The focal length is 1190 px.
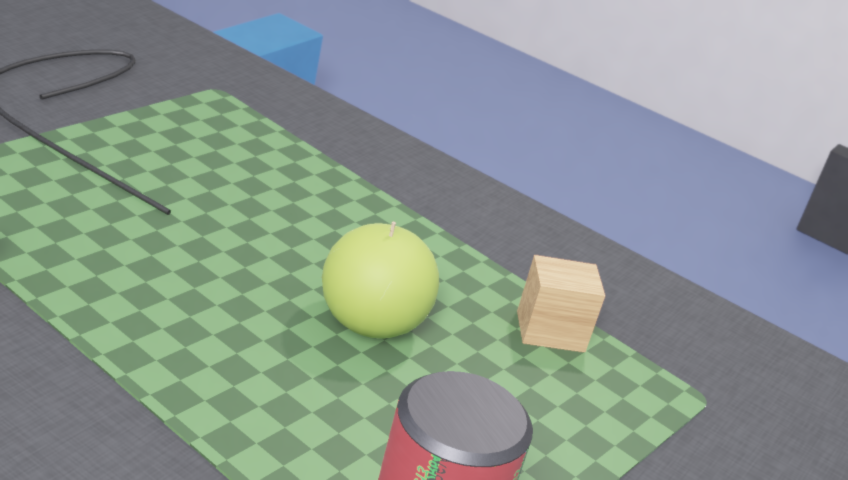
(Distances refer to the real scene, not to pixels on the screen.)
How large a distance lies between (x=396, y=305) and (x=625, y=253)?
10.99 inches

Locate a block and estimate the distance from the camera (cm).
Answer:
(560, 303), 81.3 cm

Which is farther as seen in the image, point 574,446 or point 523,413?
point 574,446

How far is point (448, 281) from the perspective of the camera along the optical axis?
876mm

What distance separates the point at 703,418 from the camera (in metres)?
0.804

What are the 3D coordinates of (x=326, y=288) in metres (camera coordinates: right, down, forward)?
(-0.064, 0.032, 0.777)

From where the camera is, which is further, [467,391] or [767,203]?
[767,203]

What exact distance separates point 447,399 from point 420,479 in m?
0.041

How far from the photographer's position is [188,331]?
0.765 metres

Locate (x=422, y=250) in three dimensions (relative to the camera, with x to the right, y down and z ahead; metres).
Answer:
(-0.001, 0.007, 0.778)

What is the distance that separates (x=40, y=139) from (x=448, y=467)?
522 millimetres

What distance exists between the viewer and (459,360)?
2.619 feet

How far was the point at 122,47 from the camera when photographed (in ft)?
3.594

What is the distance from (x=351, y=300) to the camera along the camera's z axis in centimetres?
76.1

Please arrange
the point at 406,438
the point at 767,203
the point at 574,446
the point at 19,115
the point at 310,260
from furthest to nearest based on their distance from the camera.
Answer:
the point at 767,203 > the point at 19,115 > the point at 310,260 > the point at 574,446 > the point at 406,438

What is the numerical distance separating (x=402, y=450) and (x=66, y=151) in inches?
18.65

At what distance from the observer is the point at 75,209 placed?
0.854 m

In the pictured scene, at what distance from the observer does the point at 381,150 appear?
3.384 feet
